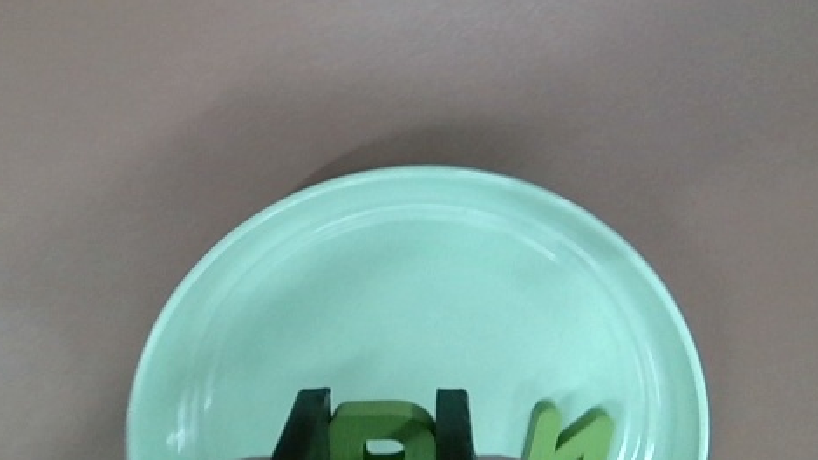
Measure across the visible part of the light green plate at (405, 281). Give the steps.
True span: about 17.8 cm
Edges: (153, 331), (693, 348)
Span in pixels = sqrt((693 - 153)^2 + (348 - 331)^2) = 540 px
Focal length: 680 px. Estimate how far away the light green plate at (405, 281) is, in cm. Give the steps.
Distance from the camera = focal length * true span / span in pixels = 680 * 17.8 / 540 = 22.4 cm
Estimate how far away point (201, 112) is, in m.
0.23
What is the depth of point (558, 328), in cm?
24.5
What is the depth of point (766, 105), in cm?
23.8
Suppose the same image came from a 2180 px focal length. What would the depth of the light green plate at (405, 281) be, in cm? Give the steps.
Distance from the camera = focal length * true span / span in pixels = 2180 * 17.8 / 540 = 71.9 cm
